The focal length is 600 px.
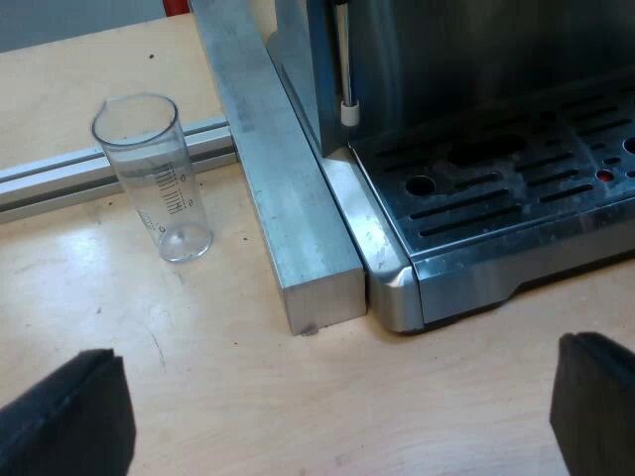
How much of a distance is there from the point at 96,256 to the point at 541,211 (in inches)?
12.43

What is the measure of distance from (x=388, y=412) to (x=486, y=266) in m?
0.103

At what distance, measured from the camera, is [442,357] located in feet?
1.223

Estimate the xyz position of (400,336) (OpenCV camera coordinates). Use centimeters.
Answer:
(4.8, 5.4, 38.5)

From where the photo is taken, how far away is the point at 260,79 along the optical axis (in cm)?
49.9

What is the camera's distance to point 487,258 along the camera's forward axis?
354 millimetres

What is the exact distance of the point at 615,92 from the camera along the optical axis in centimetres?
43.7

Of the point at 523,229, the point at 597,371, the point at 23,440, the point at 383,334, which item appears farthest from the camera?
the point at 383,334

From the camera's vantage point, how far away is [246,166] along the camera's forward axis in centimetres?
42.8

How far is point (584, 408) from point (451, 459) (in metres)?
0.240

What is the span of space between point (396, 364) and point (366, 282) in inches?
2.13

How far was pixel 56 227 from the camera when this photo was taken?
0.477 meters

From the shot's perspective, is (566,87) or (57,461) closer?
(57,461)

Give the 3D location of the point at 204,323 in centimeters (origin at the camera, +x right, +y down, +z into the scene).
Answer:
(-8.1, 4.8, 40.5)

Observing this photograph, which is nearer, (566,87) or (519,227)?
(519,227)

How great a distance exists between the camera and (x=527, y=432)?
0.337 m

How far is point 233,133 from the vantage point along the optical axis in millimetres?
455

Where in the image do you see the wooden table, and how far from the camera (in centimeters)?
(199, 378), 37.8 centimeters
